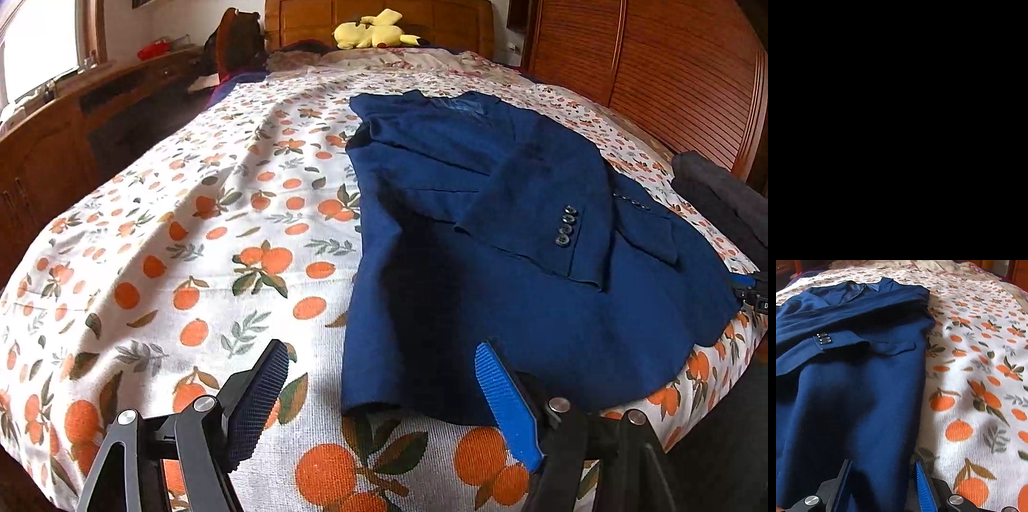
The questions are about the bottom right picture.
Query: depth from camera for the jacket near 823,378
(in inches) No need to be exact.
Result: Roughly 6 in.
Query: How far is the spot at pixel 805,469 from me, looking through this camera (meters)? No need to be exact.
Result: Roughly 0.11 m.
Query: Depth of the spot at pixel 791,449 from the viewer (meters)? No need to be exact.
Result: Roughly 0.11 m.
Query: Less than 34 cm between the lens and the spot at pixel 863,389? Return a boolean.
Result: True
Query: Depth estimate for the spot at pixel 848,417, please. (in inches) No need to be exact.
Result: Roughly 6 in.
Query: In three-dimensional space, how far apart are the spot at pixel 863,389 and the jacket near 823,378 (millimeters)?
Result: Roughly 38 mm.
